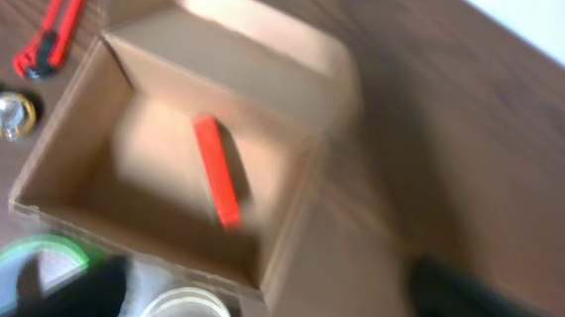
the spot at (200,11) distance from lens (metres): 0.344
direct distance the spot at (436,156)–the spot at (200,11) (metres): 0.320
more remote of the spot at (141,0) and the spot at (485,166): spot at (485,166)
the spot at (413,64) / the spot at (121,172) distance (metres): 0.361
